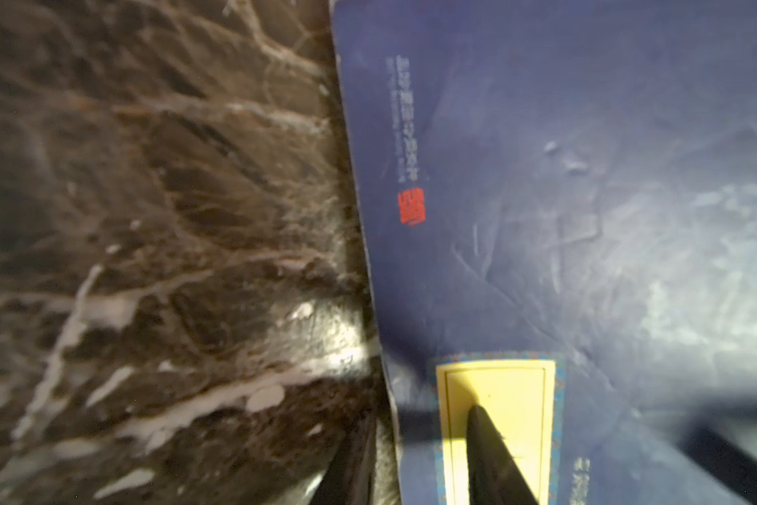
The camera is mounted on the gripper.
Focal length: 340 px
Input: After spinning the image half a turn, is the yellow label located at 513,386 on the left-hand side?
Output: yes
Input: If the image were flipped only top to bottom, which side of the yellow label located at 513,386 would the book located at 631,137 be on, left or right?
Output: right
